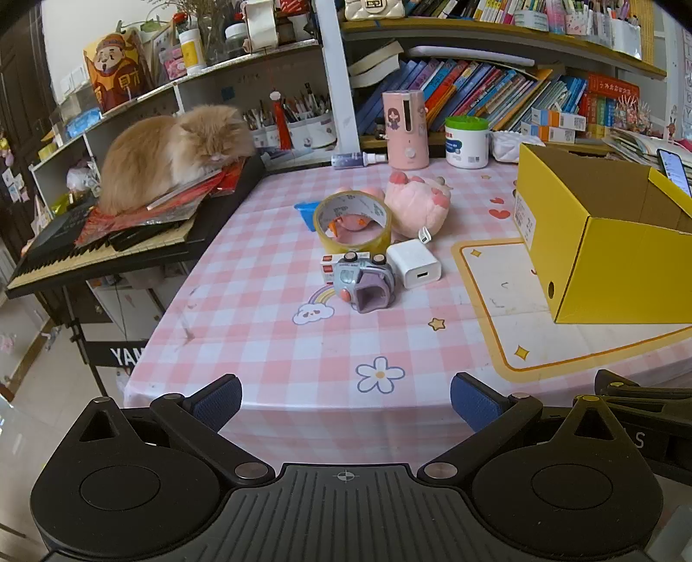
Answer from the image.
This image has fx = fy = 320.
Question: I'm trying to tell which is farther from the camera, the tape roll @ <353, 223> or the bench @ <260, 303>.
Answer: the tape roll

Question: Camera distance of pixel <131, 302>? (Unit: cm)
Answer: 112.1 centimeters

Question: What's the z-distance of pixel <286, 316> from the camera? (Unit: cm)
Answer: 33.7 centimeters

Question: closest to cam between pixel <440, 423> and pixel <261, 134>?
Answer: pixel <440, 423>

Question: How distant is the tape roll @ <353, 223> from pixel <286, 316>? (Unit: cm)
Answer: 16.8 centimeters

Question: i need the depth for pixel <560, 170>
(Unit: cm)
Answer: 35.4 centimeters

